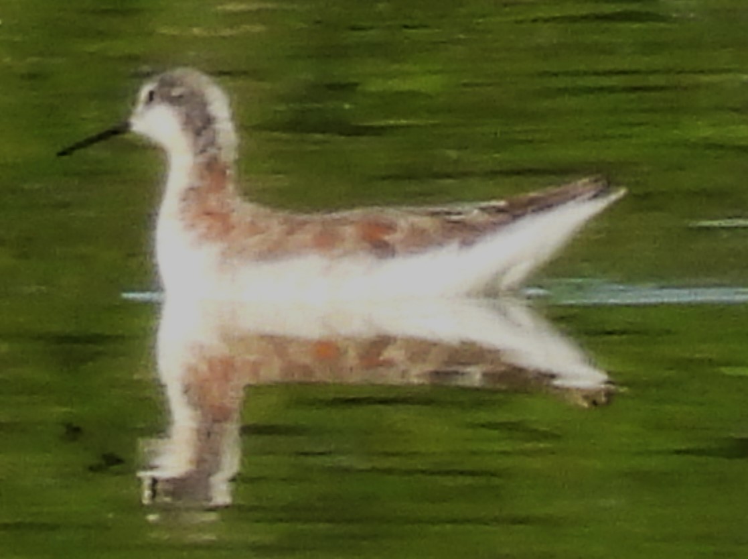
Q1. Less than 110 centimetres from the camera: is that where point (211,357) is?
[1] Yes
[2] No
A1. 1

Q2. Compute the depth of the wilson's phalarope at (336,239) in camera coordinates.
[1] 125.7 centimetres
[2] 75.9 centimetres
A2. 2

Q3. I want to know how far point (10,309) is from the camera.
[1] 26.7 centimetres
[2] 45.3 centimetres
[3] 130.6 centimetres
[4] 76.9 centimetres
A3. 4

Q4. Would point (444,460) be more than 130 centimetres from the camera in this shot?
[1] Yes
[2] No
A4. 2

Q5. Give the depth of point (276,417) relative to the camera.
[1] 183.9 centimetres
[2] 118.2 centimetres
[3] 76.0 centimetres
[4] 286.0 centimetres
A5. 3

